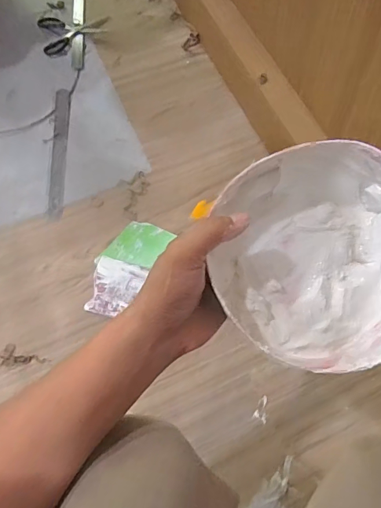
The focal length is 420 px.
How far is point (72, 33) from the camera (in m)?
0.999
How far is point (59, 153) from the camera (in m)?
0.882
